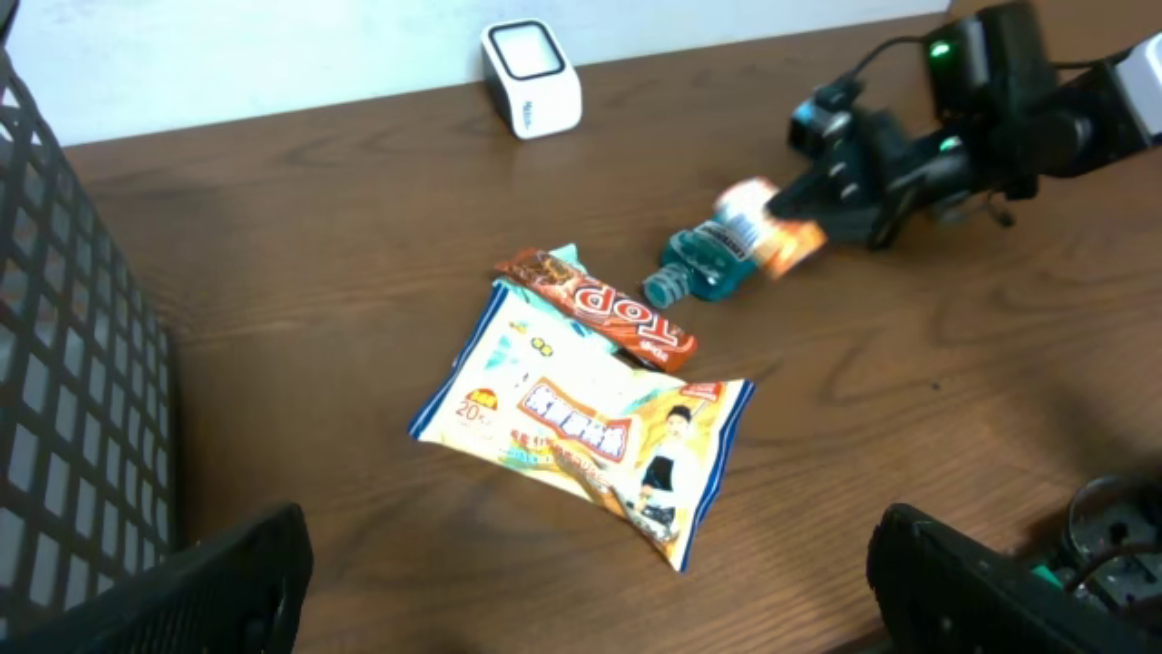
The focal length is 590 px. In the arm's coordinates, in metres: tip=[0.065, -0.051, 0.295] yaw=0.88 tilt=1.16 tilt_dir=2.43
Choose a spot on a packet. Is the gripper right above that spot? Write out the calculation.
Packet: pixel (792, 242)
Spot straight below the gripper: below the image
Error right in the image ≈ 0.165 m
Error up in the image ≈ 0.299 m
Image right, in the arm's axes = (cos(yaw), sin(yaw)) = (cos(0.88), sin(0.88)) = (0.637, 0.771)
Image up, in the arm's axes = (-sin(yaw), cos(yaw)) = (-0.771, 0.637)
Move = error right × image right + error up × image up = 0.165 × (0.637, 0.771) + 0.299 × (-0.771, 0.637) = (-0.125, 0.318) m
Goal = tip + move = (0.065, -0.051) + (-0.125, 0.318) = (-0.060, 0.267) m
Distance to move = √((-0.125)² + 0.318²) = 0.342 m
Lined up (within 0.02 m)? 0.342 ≥ 0.02, so no
